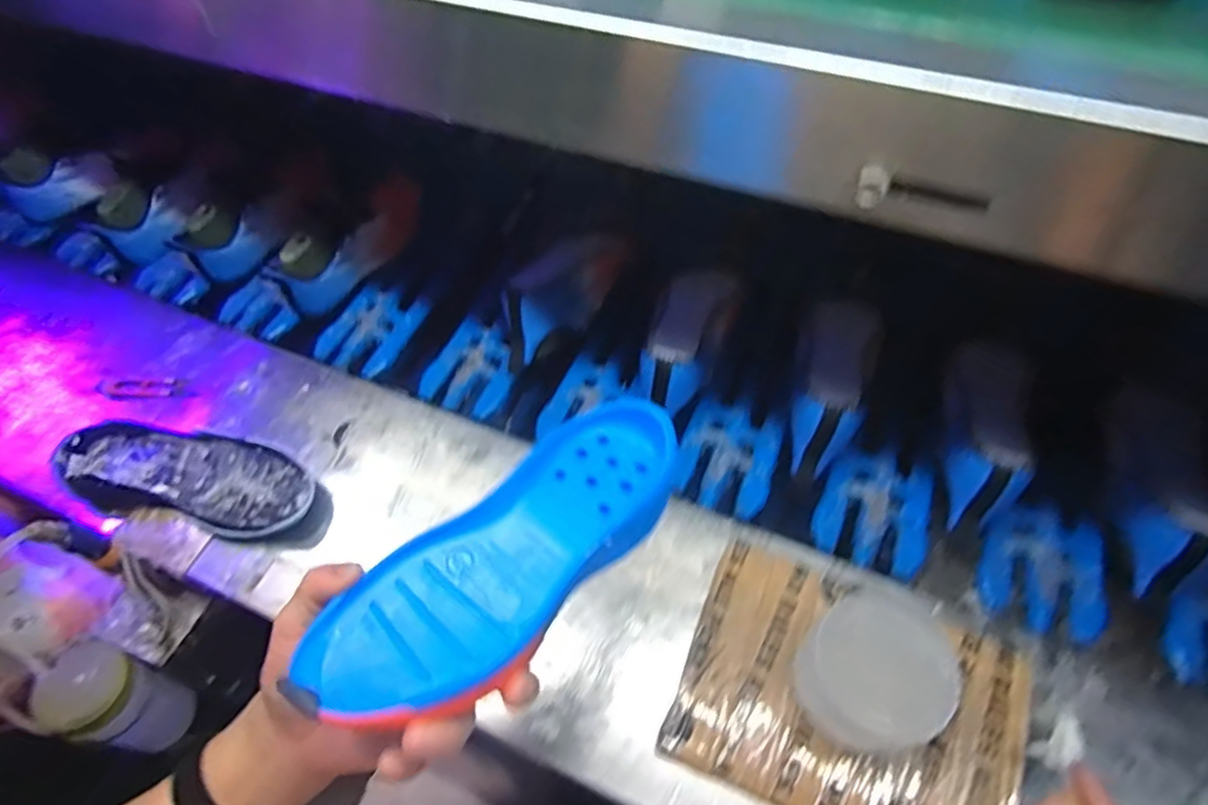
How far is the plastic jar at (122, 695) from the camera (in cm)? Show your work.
Endpoints: (35, 678), (193, 721)
Physical size ≈ 15.3 cm
Size in the image = √((193 − 35)² + (721 − 678)²) = 164 px
Focal length ≈ 680 px
Depth = focal length × physical size / size in the image = 680 × 15.3 / 164 = 63.4 cm
